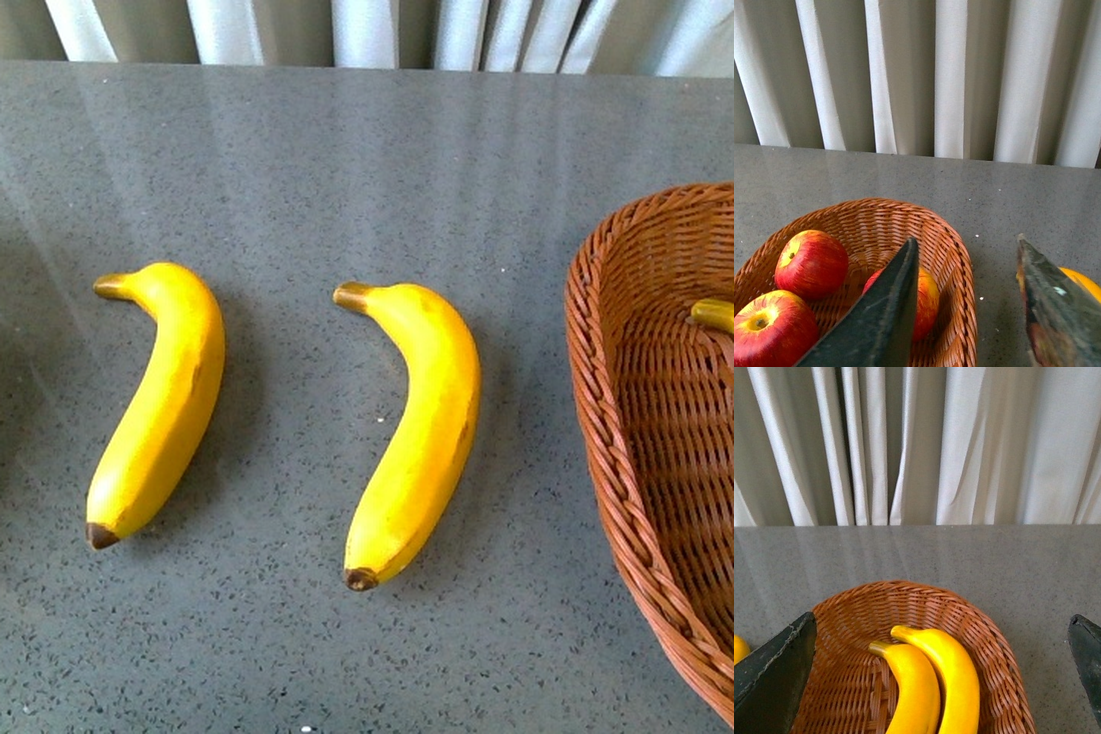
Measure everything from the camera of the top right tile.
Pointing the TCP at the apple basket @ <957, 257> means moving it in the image down.
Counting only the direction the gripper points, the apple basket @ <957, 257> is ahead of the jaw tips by 0.173 m.
